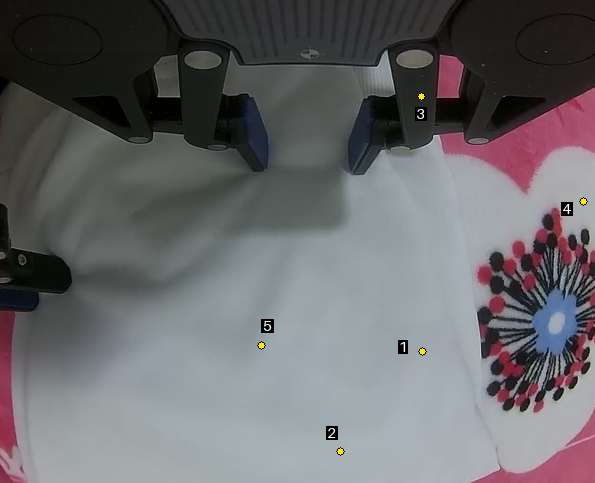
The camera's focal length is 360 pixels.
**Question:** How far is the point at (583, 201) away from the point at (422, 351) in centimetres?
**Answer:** ~15.8cm

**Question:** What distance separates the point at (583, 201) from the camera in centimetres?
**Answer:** ~18.6cm

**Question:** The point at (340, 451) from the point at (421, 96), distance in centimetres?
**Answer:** ~15.0cm

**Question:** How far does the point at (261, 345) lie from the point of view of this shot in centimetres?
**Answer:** ~14.4cm

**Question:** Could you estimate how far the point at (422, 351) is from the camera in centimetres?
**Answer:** ~15.2cm

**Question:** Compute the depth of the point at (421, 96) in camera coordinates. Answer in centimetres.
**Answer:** ~7.4cm

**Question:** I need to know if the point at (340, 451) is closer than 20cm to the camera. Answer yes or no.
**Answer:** yes

